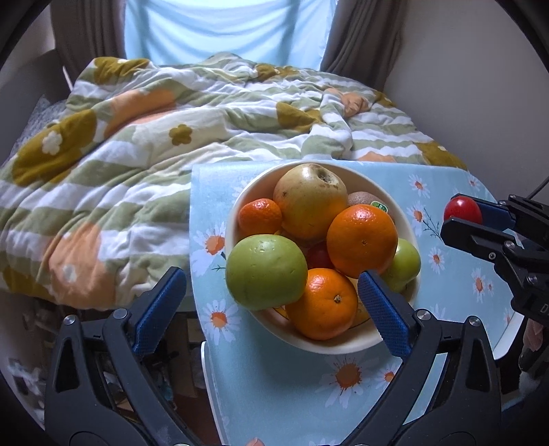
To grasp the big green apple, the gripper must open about 0.049 m.
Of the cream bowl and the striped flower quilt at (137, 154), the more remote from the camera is the striped flower quilt.
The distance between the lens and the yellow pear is 0.169 m.
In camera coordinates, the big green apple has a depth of 0.110 m.
